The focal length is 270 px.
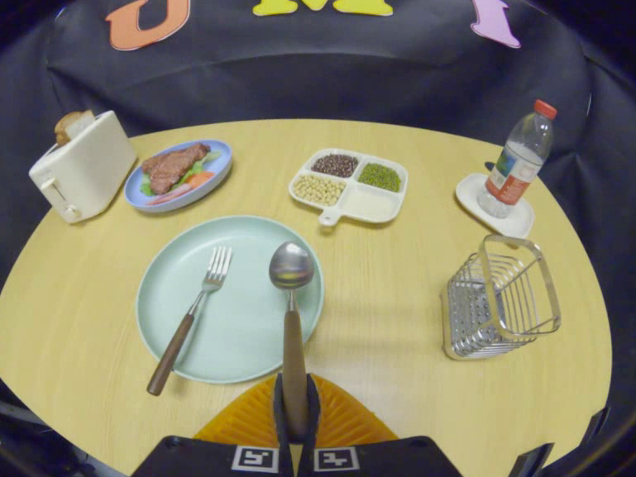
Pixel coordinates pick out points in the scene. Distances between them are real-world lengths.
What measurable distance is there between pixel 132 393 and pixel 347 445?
26.0 centimetres

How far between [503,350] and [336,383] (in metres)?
0.17

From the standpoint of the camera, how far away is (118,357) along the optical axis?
0.21 m

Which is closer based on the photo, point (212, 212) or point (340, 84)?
point (212, 212)

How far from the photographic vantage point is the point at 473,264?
210mm

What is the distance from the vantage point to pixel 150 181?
38.8 centimetres

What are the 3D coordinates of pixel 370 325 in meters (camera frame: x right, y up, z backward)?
(0.054, -0.099, -0.252)

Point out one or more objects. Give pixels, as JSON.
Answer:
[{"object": "spoon", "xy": [293, 321]}]

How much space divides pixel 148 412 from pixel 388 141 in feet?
2.15

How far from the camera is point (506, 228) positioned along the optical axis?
338 millimetres

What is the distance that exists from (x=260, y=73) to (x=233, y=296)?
0.66m

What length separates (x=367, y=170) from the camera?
0.42m

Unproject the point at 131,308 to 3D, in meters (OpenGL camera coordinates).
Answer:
(-0.227, -0.093, -0.256)

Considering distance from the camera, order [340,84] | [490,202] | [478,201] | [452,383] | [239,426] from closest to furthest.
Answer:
[239,426], [452,383], [490,202], [478,201], [340,84]

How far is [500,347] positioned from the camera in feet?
0.58

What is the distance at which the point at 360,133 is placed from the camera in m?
0.55

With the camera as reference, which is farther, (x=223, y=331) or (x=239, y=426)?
(x=223, y=331)

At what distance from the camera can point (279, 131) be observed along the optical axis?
0.57 meters
